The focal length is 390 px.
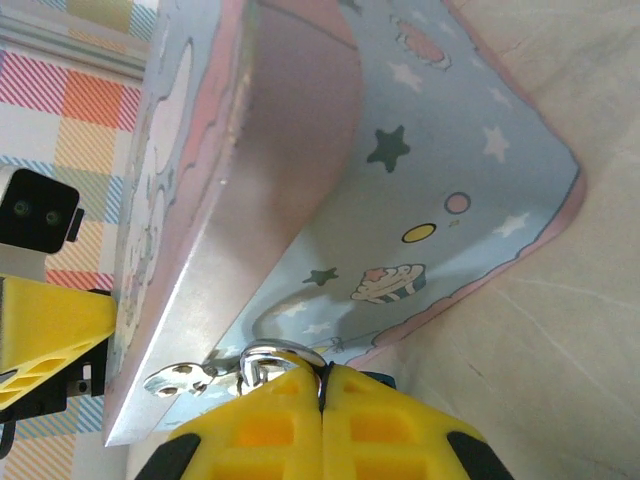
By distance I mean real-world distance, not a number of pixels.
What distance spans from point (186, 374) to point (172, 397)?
1.8 cm

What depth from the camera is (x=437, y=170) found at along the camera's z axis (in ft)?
0.20

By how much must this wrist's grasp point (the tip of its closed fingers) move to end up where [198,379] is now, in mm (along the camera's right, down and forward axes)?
(-33, 2, 14)

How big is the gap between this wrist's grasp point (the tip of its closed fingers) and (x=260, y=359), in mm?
16

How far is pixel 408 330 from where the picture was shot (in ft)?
0.38

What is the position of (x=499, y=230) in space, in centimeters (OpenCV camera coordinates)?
(3.7, -0.2, 7.8)

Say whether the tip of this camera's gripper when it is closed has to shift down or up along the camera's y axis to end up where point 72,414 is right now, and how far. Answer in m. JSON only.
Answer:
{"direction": "down", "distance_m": 0.248}

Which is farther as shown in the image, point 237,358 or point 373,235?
point 237,358

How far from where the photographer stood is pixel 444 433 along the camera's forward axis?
0.06 meters

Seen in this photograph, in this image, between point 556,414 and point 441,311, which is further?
point 441,311

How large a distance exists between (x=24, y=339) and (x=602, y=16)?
19.5 centimetres

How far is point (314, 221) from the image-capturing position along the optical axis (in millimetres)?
61

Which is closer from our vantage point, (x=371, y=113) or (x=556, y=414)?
(x=371, y=113)

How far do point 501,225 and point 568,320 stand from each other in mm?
25

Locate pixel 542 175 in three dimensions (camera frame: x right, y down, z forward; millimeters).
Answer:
(42, -12, 73)

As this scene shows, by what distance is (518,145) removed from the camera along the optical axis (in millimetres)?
70

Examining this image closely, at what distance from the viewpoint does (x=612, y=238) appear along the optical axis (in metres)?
0.07

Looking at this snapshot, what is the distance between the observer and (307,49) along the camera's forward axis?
0.163ft

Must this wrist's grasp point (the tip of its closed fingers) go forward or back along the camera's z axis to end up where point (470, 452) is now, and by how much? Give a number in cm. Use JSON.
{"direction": "back", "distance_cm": 3.5}

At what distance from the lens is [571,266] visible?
8.1cm

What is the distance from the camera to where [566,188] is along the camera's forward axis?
3.03 inches

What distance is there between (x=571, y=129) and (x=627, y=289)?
1.38 inches

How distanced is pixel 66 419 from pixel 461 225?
0.76 metres

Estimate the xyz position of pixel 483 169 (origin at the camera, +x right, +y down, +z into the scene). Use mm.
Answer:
(28, -12, 65)

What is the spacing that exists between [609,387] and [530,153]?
1.82 inches

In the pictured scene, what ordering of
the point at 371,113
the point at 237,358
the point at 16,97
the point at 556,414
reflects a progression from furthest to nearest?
the point at 16,97 → the point at 237,358 → the point at 556,414 → the point at 371,113

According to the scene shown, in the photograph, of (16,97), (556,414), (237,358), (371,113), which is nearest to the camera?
(371,113)
